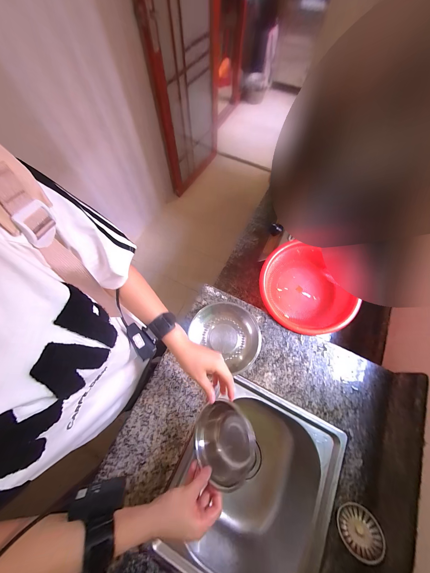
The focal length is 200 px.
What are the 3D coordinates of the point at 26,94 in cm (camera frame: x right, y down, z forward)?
(-70.8, -71.9, 75.8)

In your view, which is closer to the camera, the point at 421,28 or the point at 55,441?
the point at 55,441

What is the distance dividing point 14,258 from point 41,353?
0.302 ft

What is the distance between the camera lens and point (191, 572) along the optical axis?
1.307 ft

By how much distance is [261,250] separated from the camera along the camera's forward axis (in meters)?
0.821

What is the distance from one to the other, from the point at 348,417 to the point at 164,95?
173.2cm

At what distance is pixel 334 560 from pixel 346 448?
19.5 centimetres

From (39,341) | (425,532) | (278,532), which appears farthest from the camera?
(278,532)

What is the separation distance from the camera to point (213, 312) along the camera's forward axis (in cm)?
57.4

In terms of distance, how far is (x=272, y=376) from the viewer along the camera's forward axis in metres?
0.531

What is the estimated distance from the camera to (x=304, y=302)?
0.670 m

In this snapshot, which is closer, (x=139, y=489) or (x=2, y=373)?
(x=2, y=373)

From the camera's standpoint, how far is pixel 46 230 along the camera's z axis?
19.1 centimetres

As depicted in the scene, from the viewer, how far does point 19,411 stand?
0.193 m

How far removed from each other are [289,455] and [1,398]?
2.273ft

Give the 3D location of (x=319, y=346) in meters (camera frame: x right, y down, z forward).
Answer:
(0.290, 0.168, 0.560)

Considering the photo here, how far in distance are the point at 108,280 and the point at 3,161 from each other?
0.212m

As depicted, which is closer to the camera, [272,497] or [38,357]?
[38,357]

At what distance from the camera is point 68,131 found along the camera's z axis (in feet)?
2.912

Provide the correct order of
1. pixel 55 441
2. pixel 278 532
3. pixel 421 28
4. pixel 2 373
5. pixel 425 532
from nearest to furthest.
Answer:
pixel 2 373
pixel 55 441
pixel 425 532
pixel 278 532
pixel 421 28

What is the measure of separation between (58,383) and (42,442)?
75 millimetres

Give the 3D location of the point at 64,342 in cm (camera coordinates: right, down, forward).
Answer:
(-15.7, 5.9, 21.2)

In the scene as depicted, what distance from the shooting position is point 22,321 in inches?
6.88
